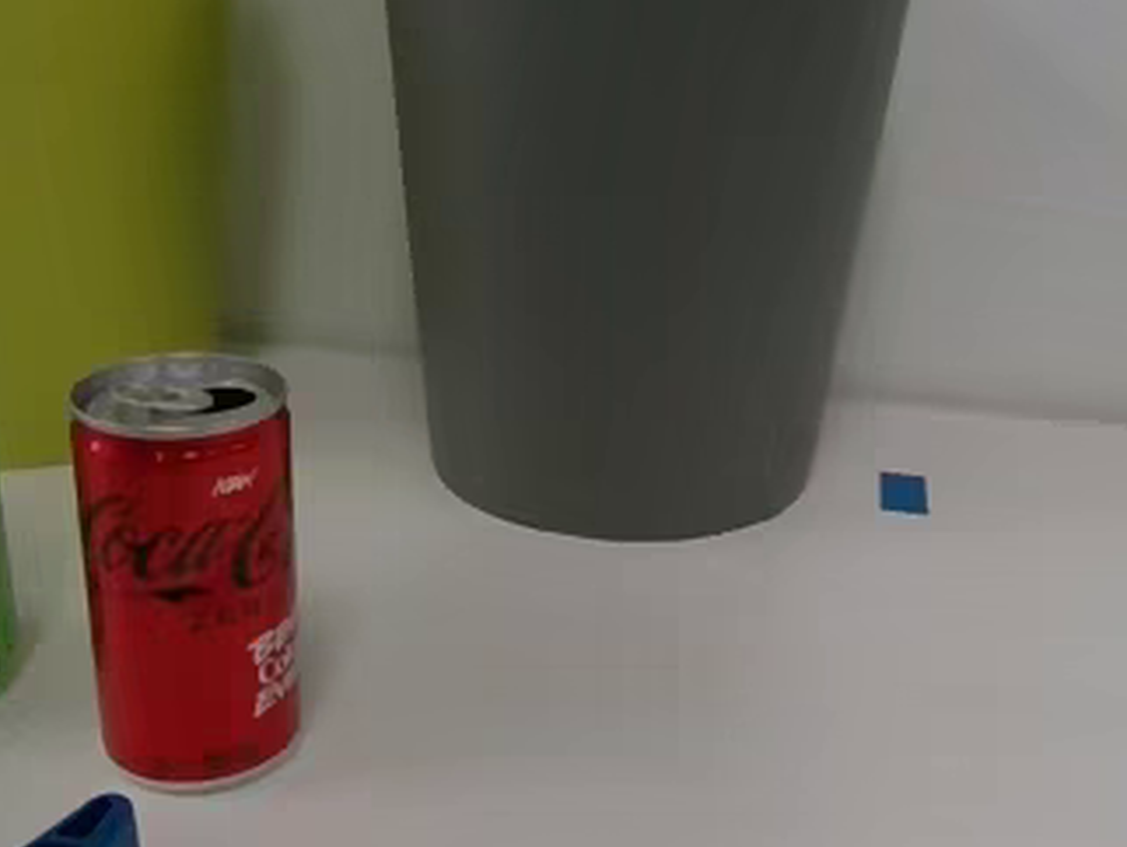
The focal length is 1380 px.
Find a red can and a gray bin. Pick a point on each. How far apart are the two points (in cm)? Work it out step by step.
Red can: at (187, 502), depth ≈ 32.5 cm
Gray bin: at (635, 190), depth ≈ 45.5 cm
Difference across the image ≈ 14.2 cm
Depth difference = 45.5 − 32.5 = 13.0 cm
Straight-line distance = √(difference across the image² + depth difference²) = √(14.2² + 13.0²) = 19.3 cm
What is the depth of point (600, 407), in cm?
49.1
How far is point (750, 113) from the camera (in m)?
0.449
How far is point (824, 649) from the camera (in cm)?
45.1
